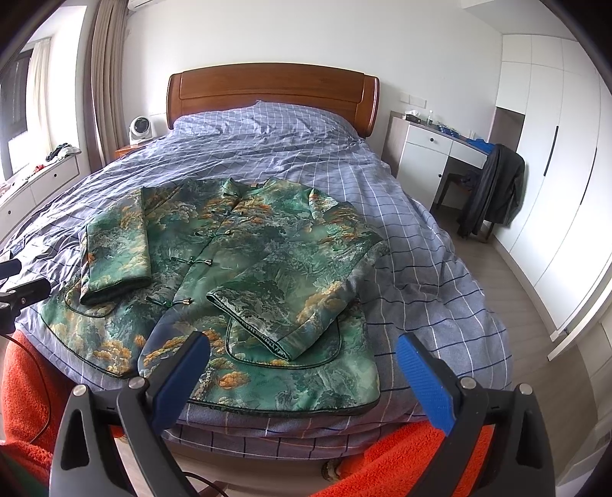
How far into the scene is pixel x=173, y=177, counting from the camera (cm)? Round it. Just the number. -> 75
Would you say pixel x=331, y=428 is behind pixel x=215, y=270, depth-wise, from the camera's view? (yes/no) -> no
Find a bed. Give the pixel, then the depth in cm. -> x=421, y=237, 54 centimetres
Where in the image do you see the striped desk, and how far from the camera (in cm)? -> not in view
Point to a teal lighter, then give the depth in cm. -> no teal lighter in view
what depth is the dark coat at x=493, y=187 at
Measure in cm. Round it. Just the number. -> 132
